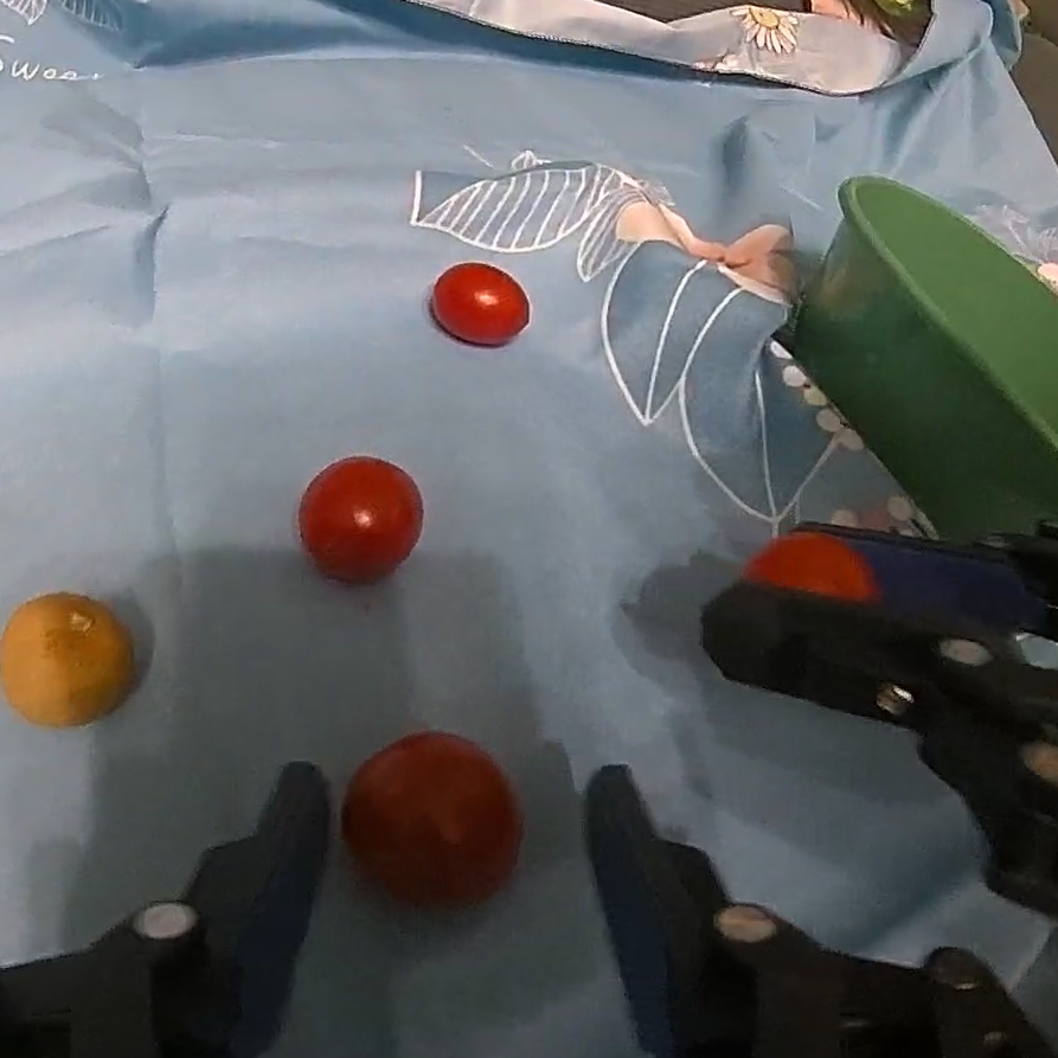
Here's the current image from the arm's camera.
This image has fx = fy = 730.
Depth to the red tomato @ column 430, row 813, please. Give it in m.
Approximately 0.115 m.

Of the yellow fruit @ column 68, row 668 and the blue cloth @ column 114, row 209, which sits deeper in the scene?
The blue cloth.

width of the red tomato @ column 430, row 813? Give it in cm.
Approximately 2.9 cm.

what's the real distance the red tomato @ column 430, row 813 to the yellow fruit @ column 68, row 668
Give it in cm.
Approximately 7.0 cm.

